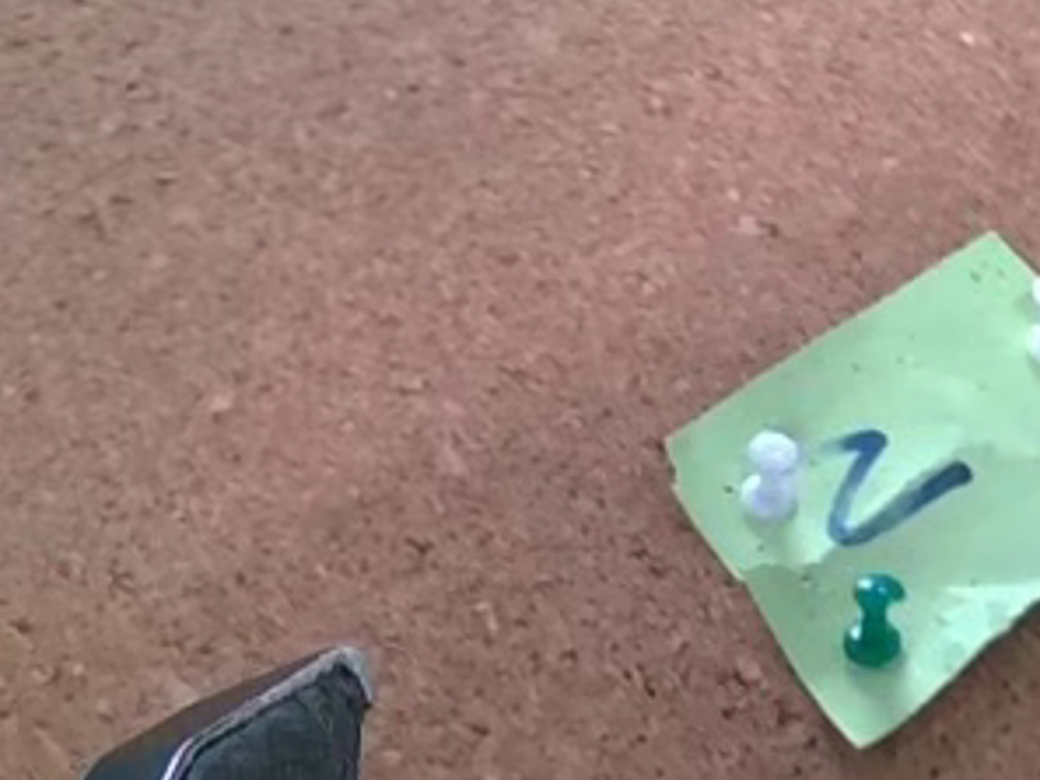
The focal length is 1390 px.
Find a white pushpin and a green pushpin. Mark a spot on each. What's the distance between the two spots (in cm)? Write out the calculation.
White pushpin: pixel (772, 491), depth ≈ 20.5 cm
Green pushpin: pixel (873, 641), depth ≈ 19.3 cm
Difference across the image ≈ 2.5 cm
Depth difference = 20.5 − 19.3 = 1.2 cm
Straight-line distance = √(difference across the image² + depth difference²) = √(2.5² + 1.2²) = 2.8 cm
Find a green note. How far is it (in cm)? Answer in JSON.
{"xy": [1027, 463], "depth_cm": 20.9}
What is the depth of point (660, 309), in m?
0.22
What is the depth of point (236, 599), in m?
0.19
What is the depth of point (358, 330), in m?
0.21
